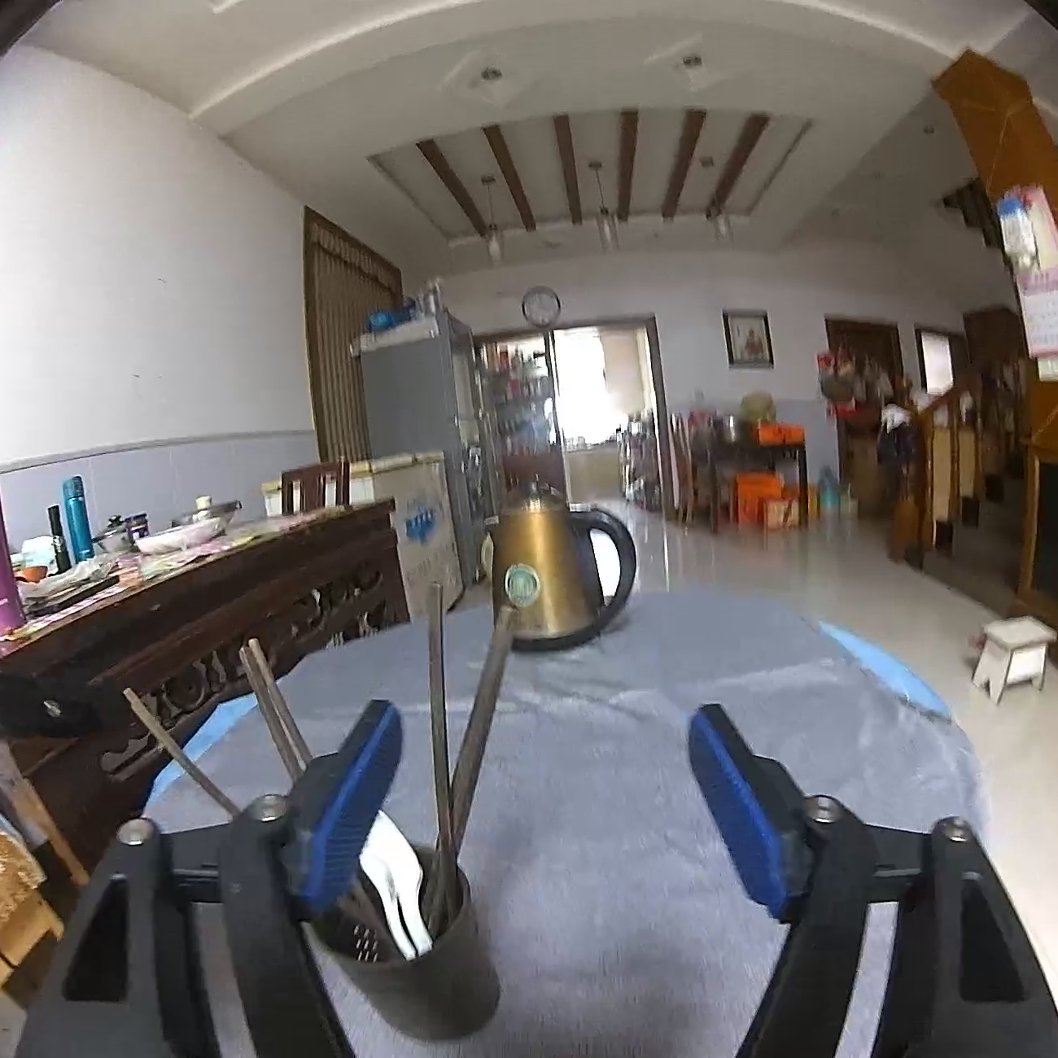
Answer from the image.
Towing the gold kettle and the cup away from the lens together, is the gold kettle the trailing one?
Answer: No.
From the viewpoint of someone looking back toward the camera, is the dark wooden sideboard @ (321, 582) on their right or left?
Answer: Right.
